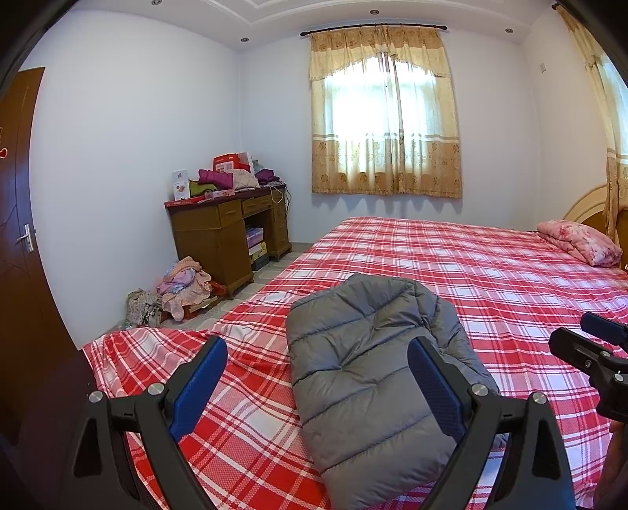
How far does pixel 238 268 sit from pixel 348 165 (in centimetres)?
139.1

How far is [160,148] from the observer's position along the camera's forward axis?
1478 millimetres

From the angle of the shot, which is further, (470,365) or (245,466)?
(470,365)

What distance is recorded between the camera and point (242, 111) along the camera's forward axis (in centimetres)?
228.5

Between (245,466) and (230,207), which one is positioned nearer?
(245,466)

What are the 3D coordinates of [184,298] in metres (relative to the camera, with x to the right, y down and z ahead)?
(-0.926, 0.194, 1.523)

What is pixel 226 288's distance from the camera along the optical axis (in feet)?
5.771

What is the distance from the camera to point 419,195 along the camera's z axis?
2100 mm

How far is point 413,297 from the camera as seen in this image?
1.223ft

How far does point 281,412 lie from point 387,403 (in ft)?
0.537

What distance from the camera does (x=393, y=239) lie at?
106.5 centimetres

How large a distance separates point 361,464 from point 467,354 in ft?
0.717

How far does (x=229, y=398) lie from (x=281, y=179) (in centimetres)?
247.3

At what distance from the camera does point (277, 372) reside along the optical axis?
0.374 metres

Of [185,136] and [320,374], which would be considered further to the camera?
[185,136]

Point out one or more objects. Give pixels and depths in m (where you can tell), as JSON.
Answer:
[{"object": "brown desk", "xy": [228, 232], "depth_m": 1.701}, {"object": "grey padded jacket", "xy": [353, 353], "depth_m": 0.321}, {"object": "red plaid bed", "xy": [491, 283], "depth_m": 0.603}, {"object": "pink floral quilt", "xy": [577, 241]}]

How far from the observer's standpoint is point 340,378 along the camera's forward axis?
283 millimetres

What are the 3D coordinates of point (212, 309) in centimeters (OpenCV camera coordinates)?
(-75.2, 28.4, 164.7)
